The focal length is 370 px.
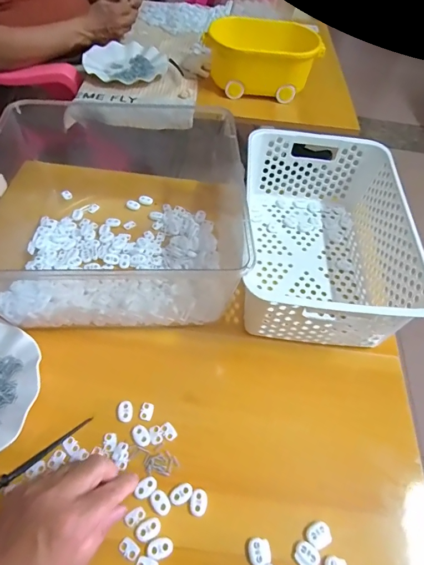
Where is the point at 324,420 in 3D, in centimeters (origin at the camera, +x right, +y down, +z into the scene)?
(13.4, 16.4, 44.5)

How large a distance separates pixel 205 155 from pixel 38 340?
0.637 m

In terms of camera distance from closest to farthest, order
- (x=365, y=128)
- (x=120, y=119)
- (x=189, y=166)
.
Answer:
(x=120, y=119) < (x=189, y=166) < (x=365, y=128)

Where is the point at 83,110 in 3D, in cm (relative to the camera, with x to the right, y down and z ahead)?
(-26.8, -35.9, 78.2)

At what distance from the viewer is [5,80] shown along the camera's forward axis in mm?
854

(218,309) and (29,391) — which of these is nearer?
(29,391)

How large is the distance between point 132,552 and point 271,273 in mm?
363

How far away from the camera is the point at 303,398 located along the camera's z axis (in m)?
0.458

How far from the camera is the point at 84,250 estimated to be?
0.533m

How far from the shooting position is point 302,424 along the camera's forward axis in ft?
1.463

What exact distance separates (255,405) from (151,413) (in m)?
0.127

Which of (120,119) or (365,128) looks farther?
(365,128)

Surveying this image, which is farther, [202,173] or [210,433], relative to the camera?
[202,173]

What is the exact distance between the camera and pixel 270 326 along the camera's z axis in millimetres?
446

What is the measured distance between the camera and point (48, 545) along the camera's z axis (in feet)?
0.915

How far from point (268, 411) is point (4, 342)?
0.322 metres

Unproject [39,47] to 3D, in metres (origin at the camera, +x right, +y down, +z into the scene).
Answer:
(-0.396, -0.538, 0.857)

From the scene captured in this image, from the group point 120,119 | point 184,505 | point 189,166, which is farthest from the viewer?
point 189,166

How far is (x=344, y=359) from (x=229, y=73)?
2.044 feet

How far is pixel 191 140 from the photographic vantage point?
35.41 inches

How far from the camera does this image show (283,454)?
1.418 feet

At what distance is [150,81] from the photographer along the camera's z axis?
816 millimetres

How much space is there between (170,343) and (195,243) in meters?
0.146
